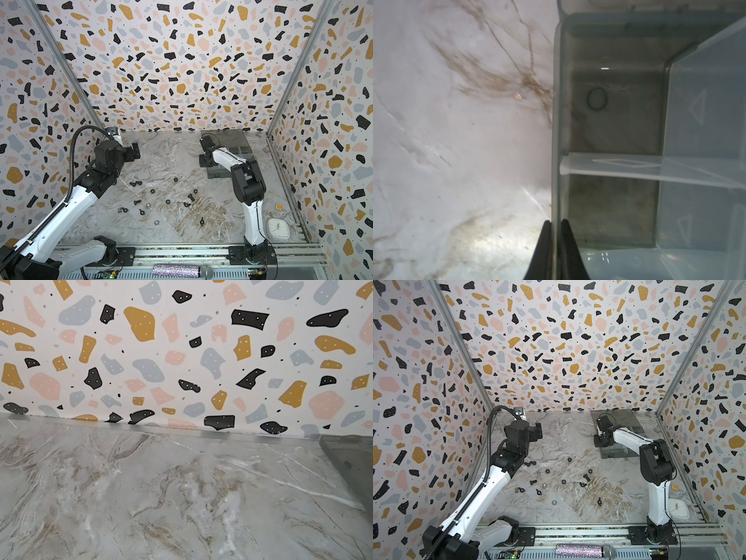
**Question:** Camera distance of the surface at x=80, y=394? Round it. Tell me briefly.
**Answer:** Roughly 0.55 metres.

**Question:** Could you estimate how far the surface at x=207, y=387 is from the camera? Round it. Tell me briefly.
**Answer:** About 0.58 metres.

**Question:** Depth estimate for the surface at x=270, y=552, please. Round it. Tell me briefly.
**Answer:** I'd say 0.46 metres.

**Question:** Given the surface at x=88, y=455 and the surface at x=22, y=316, return the one farther from the camera. Tell me briefly.
**Answer:** Looks like the surface at x=88, y=455.

